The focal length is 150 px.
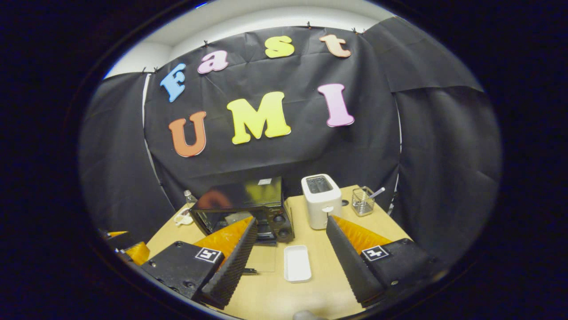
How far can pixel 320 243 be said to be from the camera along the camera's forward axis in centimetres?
38.8

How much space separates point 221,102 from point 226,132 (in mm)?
223

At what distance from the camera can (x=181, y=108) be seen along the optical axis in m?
0.694

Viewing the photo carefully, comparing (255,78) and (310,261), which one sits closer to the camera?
(310,261)

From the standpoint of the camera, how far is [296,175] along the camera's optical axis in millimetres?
799

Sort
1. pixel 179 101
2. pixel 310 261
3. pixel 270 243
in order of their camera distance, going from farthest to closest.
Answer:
pixel 179 101
pixel 270 243
pixel 310 261

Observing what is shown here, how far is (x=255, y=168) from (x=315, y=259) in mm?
616

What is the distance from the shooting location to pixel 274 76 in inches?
27.10

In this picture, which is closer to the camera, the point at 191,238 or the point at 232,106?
the point at 191,238

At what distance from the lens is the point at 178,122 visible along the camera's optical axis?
2.334 feet

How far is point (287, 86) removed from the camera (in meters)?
0.703

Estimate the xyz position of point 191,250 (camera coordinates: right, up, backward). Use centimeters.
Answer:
(-6.0, -6.3, -5.8)

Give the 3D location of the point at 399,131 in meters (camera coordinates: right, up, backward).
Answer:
(0.775, 0.248, -0.714)

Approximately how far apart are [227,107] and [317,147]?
0.591 m

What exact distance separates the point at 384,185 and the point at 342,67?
942 millimetres

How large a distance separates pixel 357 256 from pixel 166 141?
3.709 feet

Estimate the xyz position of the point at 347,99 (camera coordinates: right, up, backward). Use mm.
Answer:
(354, 416, -683)

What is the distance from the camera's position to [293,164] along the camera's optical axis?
78.5 centimetres

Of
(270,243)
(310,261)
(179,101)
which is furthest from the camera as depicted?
(179,101)

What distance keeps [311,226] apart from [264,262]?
231 millimetres

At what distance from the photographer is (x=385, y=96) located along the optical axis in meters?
0.662

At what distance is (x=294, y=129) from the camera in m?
0.751

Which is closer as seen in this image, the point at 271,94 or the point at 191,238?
the point at 191,238
